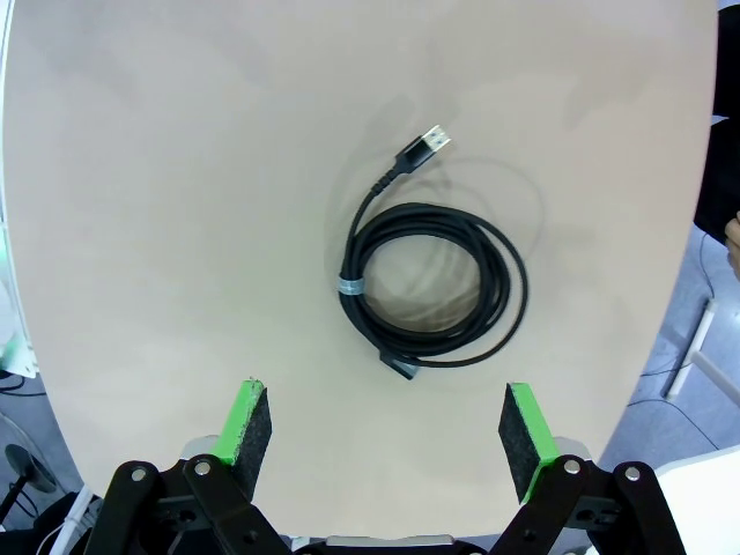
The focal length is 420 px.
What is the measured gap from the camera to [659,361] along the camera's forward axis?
1.445 metres

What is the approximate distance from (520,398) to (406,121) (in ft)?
0.653

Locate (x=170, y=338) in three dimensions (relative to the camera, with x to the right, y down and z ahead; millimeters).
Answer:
(-163, 42, 313)

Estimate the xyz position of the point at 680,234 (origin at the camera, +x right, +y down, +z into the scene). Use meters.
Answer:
(0.270, -0.046, 0.294)

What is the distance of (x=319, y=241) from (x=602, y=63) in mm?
247

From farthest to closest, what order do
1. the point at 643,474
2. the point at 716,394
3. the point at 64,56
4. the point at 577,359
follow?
the point at 716,394 → the point at 577,359 → the point at 64,56 → the point at 643,474

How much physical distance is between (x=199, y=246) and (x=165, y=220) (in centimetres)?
3.2

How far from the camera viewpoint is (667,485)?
465 millimetres

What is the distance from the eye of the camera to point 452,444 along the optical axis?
36.8cm

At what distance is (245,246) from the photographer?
28.7 cm

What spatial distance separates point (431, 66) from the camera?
0.800 ft

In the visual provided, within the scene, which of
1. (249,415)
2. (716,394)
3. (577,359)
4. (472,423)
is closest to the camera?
(249,415)

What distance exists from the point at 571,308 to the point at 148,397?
0.377 metres

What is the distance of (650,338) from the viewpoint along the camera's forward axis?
0.333 m

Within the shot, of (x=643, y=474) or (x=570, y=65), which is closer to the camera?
(x=643, y=474)

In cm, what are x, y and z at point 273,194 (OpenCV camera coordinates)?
(-6.6, -6.2, 27.3)

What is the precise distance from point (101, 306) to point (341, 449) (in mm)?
247

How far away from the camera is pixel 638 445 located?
1638 mm

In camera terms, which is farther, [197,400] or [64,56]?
[197,400]

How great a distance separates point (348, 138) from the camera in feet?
0.857

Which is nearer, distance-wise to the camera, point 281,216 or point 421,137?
point 421,137

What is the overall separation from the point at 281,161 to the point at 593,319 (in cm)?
27.8

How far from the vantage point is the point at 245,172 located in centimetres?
26.7
